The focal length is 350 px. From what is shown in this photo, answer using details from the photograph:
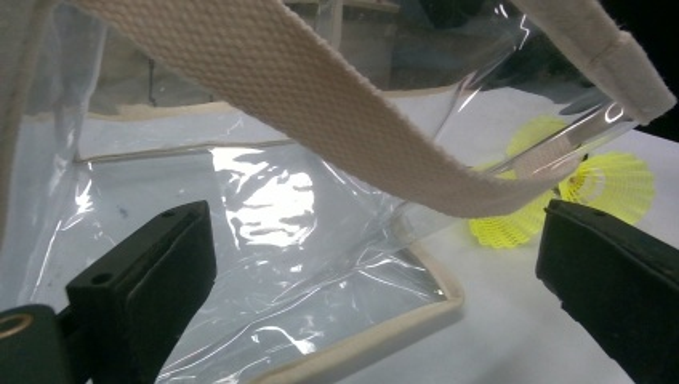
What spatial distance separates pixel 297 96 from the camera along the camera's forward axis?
7.6 cm

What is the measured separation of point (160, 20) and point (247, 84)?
0.020 metres

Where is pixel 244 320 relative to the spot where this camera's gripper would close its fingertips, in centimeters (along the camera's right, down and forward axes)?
(-5.7, 5.6, 5.8)

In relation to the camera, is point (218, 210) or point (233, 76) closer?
point (233, 76)

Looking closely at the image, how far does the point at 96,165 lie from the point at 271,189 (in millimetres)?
145

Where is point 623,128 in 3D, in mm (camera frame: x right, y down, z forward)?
(114, -26, 139)

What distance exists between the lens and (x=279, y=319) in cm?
17.5

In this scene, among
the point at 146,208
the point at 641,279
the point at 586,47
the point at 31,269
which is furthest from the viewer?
the point at 146,208

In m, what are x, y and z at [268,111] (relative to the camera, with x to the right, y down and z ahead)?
(-0.016, -0.018, 0.078)

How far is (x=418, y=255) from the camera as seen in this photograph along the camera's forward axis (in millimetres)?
213

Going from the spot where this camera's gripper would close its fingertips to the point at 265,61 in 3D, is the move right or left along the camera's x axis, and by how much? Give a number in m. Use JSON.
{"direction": "left", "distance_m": 0.025}

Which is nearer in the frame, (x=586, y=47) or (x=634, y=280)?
(x=634, y=280)

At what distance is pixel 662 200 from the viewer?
33.3 cm

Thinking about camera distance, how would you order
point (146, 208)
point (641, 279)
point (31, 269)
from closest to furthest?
point (641, 279)
point (31, 269)
point (146, 208)

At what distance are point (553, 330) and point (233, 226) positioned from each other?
20.2 cm

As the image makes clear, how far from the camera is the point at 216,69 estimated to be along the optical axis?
0.072 meters

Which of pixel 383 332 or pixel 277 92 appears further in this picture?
pixel 383 332

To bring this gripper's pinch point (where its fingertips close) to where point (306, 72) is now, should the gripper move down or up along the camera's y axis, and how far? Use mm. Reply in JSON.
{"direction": "up", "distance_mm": 32}

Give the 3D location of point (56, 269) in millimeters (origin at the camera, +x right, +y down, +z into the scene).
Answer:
(-156, 43, 191)

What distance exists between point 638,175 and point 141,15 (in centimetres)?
33.2

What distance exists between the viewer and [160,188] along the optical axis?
266 mm

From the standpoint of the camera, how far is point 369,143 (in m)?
0.081

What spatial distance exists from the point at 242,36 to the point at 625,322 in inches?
3.68

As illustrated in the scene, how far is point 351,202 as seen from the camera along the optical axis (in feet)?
0.900

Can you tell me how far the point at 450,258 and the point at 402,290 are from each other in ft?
0.171

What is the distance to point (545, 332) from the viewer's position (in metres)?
0.188

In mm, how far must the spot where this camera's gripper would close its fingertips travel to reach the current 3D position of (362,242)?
115
